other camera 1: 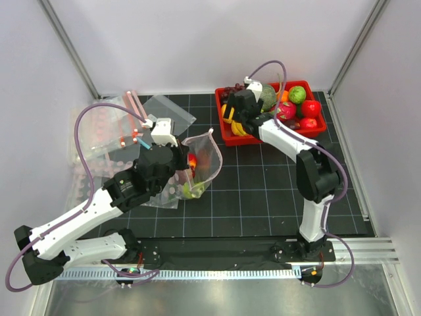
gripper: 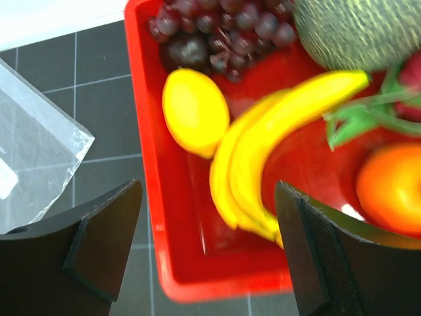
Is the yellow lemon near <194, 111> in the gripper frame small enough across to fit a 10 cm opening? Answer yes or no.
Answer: yes
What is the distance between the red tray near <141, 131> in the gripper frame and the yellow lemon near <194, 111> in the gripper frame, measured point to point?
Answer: 5.1 cm
